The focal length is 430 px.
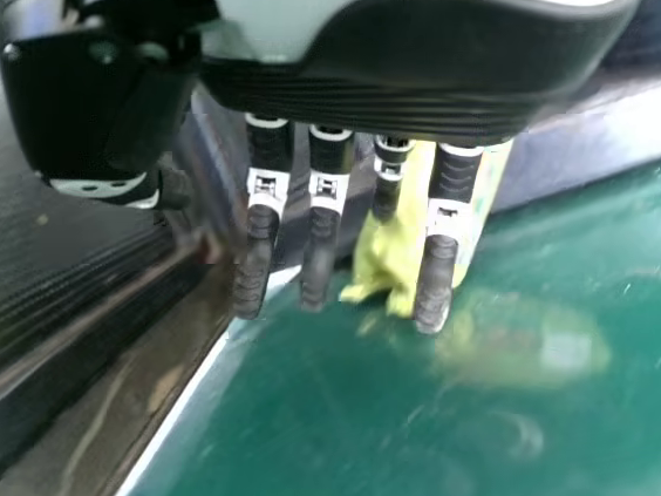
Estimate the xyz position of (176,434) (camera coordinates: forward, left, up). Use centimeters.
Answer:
(16.4, 6.4, -7.8)

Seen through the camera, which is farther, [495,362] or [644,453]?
[495,362]

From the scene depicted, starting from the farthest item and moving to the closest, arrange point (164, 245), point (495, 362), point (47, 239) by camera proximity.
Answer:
point (164, 245) > point (47, 239) > point (495, 362)

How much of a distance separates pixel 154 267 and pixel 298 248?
0.343 feet

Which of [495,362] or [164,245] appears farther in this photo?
[164,245]

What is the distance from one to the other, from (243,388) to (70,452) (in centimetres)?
8.3

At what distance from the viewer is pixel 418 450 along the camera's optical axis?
10.8 centimetres

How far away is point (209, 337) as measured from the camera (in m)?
0.230

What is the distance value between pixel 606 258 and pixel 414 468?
115mm

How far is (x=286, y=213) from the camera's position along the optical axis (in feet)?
0.969

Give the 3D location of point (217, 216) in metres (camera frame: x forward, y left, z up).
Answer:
(0.302, 0.081, 0.022)

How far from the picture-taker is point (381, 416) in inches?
5.10

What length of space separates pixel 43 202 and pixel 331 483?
16.1cm

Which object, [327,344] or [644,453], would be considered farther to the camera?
[327,344]

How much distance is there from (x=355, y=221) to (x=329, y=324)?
78 millimetres

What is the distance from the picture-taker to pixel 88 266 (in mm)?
179

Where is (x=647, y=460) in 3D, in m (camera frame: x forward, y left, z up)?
(0.068, -0.066, -0.046)

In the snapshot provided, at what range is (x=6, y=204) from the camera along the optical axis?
5.57 inches

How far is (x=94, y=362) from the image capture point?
0.487ft

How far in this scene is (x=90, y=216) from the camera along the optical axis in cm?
19.3

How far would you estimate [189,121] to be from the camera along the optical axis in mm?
290

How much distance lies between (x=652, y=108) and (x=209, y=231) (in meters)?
0.279

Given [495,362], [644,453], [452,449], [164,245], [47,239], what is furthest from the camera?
[164,245]
